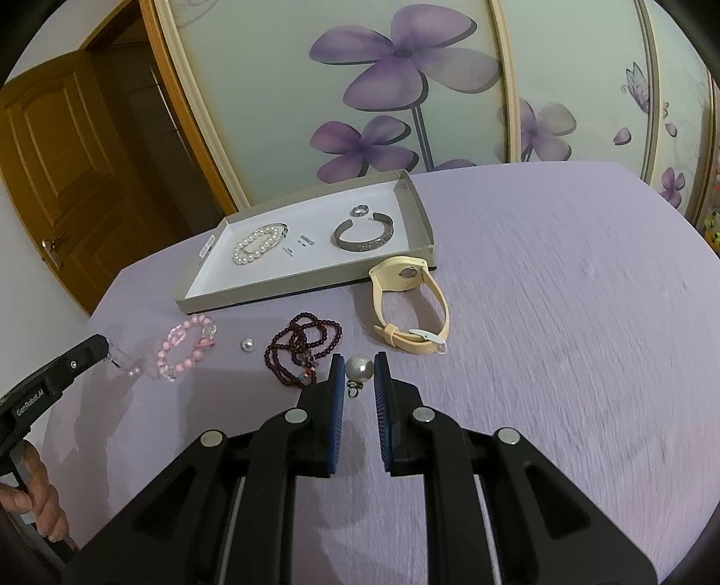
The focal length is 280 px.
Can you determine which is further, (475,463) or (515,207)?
(515,207)

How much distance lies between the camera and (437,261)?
256 mm

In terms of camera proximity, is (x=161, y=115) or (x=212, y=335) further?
(x=161, y=115)

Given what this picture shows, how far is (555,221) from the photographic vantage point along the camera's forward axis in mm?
255

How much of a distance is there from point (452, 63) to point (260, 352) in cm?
74.4

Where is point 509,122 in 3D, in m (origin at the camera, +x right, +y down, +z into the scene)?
(0.413, -0.468, 0.575)

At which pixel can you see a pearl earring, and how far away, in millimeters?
(358, 369), 118 millimeters

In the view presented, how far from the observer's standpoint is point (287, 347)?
222mm

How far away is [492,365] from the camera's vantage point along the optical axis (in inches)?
6.77

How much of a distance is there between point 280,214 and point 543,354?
1.253 feet

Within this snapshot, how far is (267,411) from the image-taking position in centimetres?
18.8

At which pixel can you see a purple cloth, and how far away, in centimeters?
(563,293), 19.2 centimeters

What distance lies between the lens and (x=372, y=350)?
20.6cm

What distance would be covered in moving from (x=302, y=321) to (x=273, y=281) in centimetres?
4.9

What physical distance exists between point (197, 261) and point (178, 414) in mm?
209

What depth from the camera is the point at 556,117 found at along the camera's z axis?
22.43 inches

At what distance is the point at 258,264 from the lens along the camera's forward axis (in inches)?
12.80

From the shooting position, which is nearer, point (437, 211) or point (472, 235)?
point (472, 235)

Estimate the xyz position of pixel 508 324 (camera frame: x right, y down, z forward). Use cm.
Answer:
(11.4, 2.5, 19.0)

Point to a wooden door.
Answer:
(59, 158)
